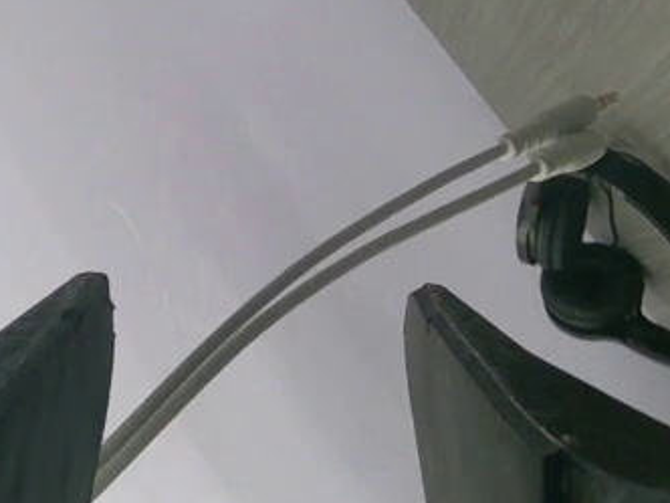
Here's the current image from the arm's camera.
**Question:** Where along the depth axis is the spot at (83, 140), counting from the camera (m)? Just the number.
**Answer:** 0.768

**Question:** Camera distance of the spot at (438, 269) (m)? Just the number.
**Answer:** 0.760

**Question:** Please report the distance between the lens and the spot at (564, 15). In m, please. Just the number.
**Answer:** 0.476

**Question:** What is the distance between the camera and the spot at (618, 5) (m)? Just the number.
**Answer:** 0.423

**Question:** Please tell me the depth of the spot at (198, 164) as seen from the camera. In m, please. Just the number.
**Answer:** 0.768

